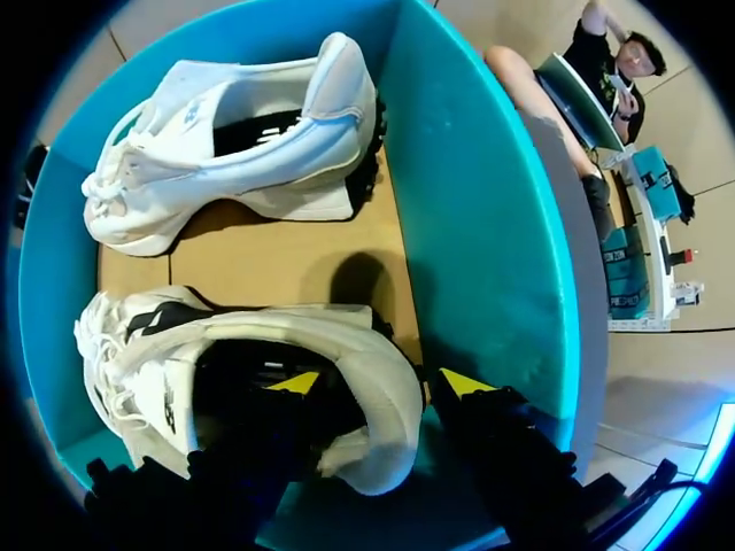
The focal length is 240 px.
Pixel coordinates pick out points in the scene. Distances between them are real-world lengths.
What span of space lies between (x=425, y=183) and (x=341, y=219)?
72mm

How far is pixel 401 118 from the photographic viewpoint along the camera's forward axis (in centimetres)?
14.3

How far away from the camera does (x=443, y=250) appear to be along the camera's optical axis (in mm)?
129

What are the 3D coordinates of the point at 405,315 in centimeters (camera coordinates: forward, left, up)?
(18.6, -1.8, -2.5)

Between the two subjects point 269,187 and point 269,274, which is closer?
point 269,187

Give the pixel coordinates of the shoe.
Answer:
[229,346]

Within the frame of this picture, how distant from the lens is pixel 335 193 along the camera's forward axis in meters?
0.15

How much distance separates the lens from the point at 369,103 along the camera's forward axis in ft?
0.32

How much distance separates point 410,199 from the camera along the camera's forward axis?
0.16m

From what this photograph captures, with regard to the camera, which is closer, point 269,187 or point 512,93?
point 269,187

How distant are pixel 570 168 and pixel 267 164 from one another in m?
0.40

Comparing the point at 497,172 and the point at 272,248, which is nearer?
the point at 497,172

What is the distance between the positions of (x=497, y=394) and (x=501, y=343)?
0.070 ft

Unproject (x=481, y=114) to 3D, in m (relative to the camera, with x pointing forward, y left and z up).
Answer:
(0.070, -0.038, 0.064)

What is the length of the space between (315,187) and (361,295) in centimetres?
8.5

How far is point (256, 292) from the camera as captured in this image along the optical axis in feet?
0.55

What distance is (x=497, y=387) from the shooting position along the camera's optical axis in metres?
0.09

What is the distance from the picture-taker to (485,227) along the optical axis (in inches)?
3.51
